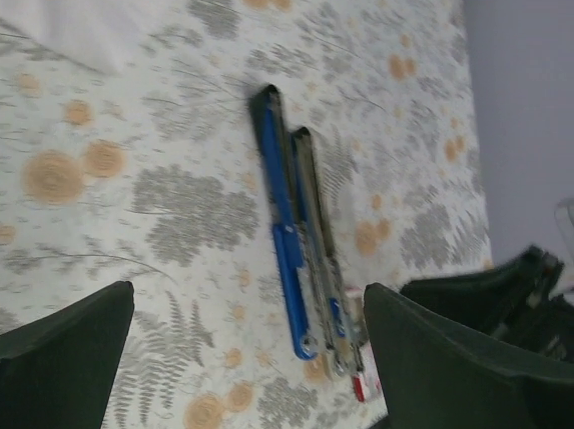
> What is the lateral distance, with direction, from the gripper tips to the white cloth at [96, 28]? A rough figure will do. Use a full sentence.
Taken left-right from the claw, the white cloth is located 0.11 meters left.
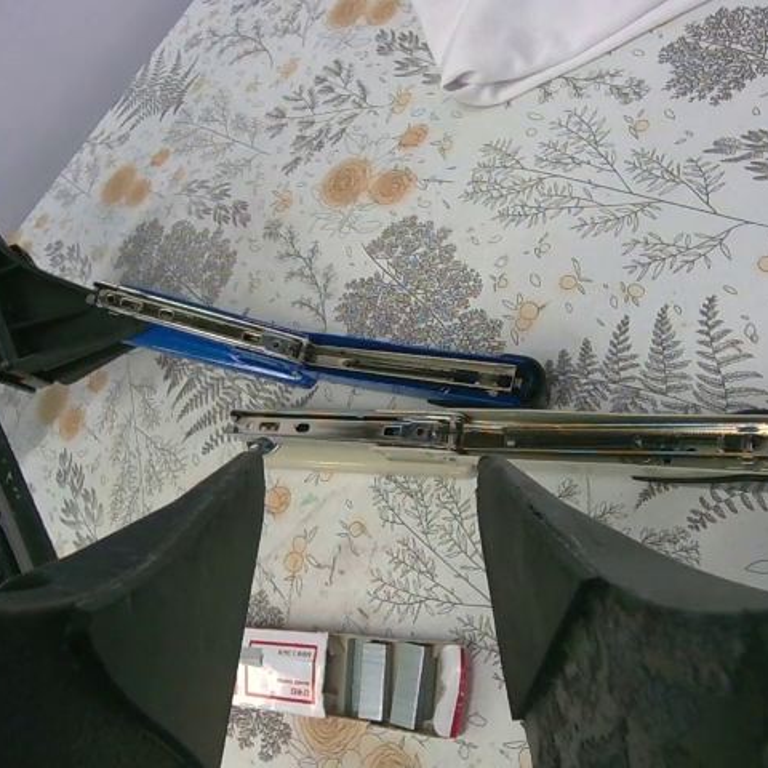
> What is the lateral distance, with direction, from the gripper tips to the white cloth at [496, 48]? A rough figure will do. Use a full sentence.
Taken left-right from the claw, the white cloth is located 0.07 meters right.
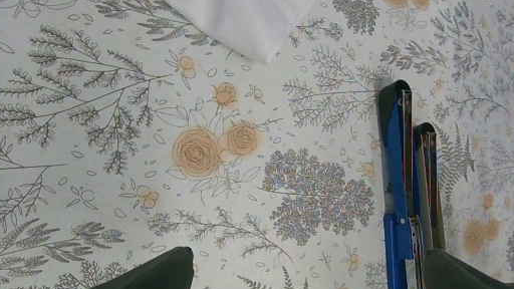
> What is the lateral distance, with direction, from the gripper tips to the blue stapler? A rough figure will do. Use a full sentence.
Taken left-right from the claw, the blue stapler is located 0.11 meters right.
